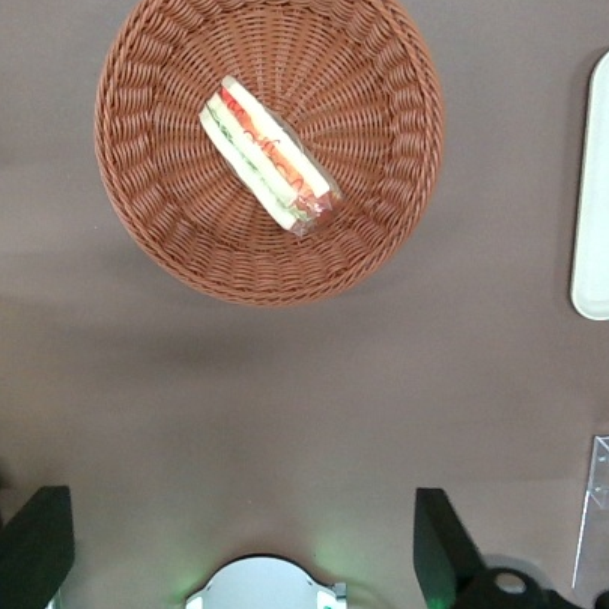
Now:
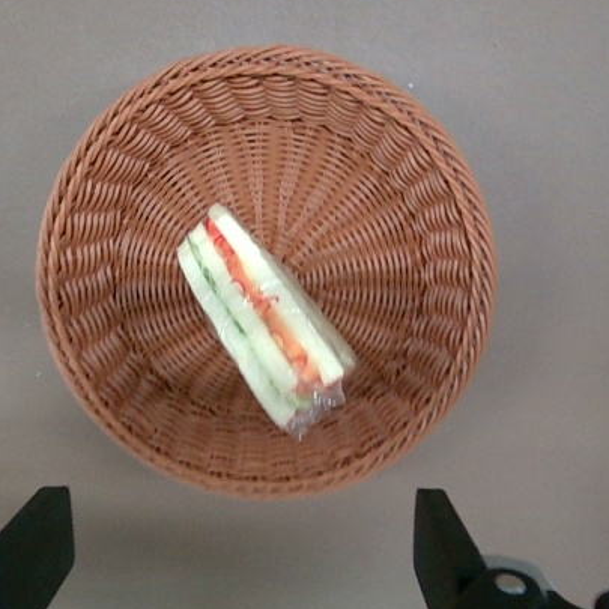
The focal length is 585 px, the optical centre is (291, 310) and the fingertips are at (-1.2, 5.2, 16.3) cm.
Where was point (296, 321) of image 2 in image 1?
[294, 155]
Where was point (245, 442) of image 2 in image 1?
[260, 268]
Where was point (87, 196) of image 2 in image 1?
[128, 74]
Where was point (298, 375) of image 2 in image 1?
[297, 192]
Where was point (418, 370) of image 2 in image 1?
[390, 202]
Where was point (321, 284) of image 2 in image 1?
[311, 138]
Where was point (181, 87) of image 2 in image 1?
out of view
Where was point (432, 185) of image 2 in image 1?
[393, 50]
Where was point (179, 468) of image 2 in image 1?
[212, 285]
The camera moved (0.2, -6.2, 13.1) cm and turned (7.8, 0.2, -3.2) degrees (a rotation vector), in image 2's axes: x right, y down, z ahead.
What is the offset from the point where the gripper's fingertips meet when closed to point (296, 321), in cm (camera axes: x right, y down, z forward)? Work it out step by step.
Match in image 1: (294, 155)
Lens distortion: small
With the camera's turn undone = (294, 155) rotated by (-7.8, -0.2, 3.2) degrees = (298, 238)
Disparity in y = 238 − 321 = -83 px
Pixels from centre = 238 − 310 = -72 px
Depth = (focal length × move down − pixels from centre × move ahead) / disparity = (585 × (-6.2) − (-72) × 13.1) / (-83) = (-3627 − (-943.2)) / (-83) = -2683.8 / (-83) = 32.3 cm
Right of the camera = (x − centre x) × depth / focal length = (296 − 291) × 32.3 / 585 = 0.3 cm
Down from the camera = (y − centre y) × depth / focal length = (321 − 310) × 32.3 / 585 = 0.6 cm
From the fingertips = (right, down, depth) − fingertips = (0.3, 0.6, 32.3) − (-1.2, 5.2, 16.3) = (1.5, -4.6, 16.0) cm
Would the fingertips close on that exact spot? no
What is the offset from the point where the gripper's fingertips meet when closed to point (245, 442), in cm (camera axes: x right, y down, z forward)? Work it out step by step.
Match in image 1: (260, 268)
Lens distortion: small
With the camera's turn undone = (260, 268) rotated by (-7.8, -0.2, 3.2) degrees = (258, 346)
Disparity in y = 346 − 442 = -96 px
Pixels from centre = 346 − 310 = 36 px
Depth = (focal length × move down − pixels from centre × move ahead) / disparity = (585 × (-6.2) − 36 × 13.1) / (-96) = (-3627 − 471.6) / (-96) = -4098.6 / (-96) = 42.7 cm
Right of the camera = (x − centre x) × depth / focal length = (245 − 291) × 42.7 / 585 = -3.4 cm
Down from the camera = (y − centre y) × depth / focal length = (442 − 310) × 42.7 / 585 = 9.6 cm
From the fingertips = (right, down, depth) − fingertips = (-3.4, 9.6, 42.7) − (-1.2, 5.2, 16.3) = (-2.2, 4.4, 26.4) cm
Would the fingertips close on that exact spot? no
